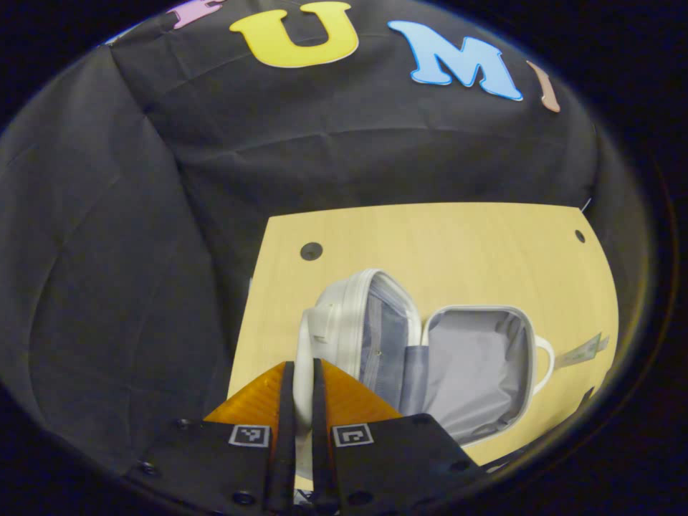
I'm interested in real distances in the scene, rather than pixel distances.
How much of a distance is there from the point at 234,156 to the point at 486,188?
1.00 metres

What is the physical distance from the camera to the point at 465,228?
23.86 inches

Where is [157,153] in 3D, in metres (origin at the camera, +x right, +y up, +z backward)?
(-0.755, 0.524, -0.627)

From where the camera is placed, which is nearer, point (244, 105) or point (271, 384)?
point (271, 384)

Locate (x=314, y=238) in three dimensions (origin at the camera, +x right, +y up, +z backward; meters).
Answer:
(-0.082, 0.064, -0.646)

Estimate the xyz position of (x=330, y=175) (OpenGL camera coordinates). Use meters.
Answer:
(-0.040, 0.346, -0.802)

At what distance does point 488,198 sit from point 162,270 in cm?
136.3

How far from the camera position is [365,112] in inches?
22.73

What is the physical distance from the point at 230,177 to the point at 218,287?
24.92 inches

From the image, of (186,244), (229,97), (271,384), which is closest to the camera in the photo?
(271,384)

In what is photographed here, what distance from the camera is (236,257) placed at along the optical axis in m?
1.21

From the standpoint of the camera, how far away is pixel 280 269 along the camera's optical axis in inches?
23.25

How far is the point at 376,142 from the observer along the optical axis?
0.67m

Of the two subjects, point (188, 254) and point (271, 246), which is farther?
point (188, 254)

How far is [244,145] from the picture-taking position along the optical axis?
68.1 cm

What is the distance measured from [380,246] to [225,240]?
887 mm

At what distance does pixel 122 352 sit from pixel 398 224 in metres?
0.99

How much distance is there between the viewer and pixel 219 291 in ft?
3.45

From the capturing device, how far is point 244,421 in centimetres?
6.4

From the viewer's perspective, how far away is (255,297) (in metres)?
0.54

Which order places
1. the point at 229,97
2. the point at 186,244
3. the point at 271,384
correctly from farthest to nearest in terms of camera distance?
the point at 186,244, the point at 229,97, the point at 271,384

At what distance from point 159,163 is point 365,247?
36.46 inches

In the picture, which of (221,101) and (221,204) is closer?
(221,101)
